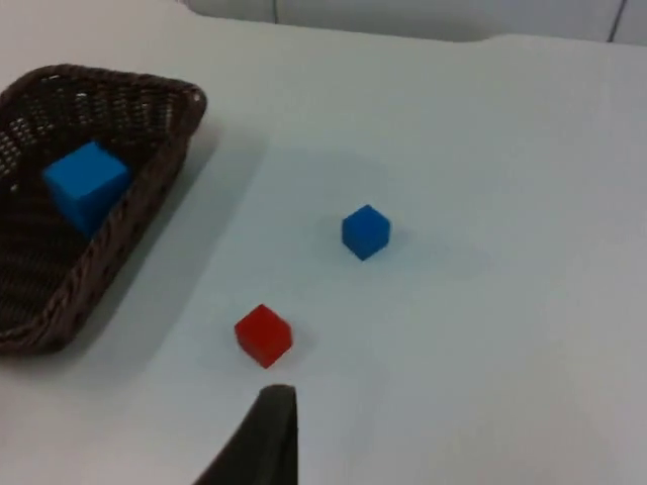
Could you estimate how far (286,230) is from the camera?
53.7 cm

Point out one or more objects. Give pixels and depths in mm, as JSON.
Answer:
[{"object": "small blue block", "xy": [365, 231], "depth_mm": 494}, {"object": "basket", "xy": [153, 197], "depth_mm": 519}, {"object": "large blue block", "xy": [88, 186], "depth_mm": 491}, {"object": "small red block", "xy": [264, 333], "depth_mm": 436}]

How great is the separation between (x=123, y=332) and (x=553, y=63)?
0.528 m

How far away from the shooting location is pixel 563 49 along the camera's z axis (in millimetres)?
695

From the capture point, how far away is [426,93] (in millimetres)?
658

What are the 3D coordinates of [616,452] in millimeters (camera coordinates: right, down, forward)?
(186, 122, 394)

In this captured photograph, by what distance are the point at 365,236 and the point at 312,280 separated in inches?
2.18

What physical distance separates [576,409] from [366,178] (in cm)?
27.2

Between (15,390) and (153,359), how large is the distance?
0.098 m

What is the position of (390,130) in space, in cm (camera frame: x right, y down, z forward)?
(6.9, -13.0, 61.9)

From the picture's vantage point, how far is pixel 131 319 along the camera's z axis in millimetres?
484

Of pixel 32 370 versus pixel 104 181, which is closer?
pixel 32 370

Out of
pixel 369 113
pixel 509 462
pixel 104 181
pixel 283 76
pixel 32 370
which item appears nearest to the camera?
pixel 509 462

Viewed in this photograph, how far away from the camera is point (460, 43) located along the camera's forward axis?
0.715m

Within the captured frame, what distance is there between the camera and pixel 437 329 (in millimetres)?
461

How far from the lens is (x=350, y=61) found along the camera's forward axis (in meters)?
0.706

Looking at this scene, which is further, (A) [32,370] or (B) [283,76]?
(B) [283,76]

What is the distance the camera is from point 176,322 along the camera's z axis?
18.90 inches
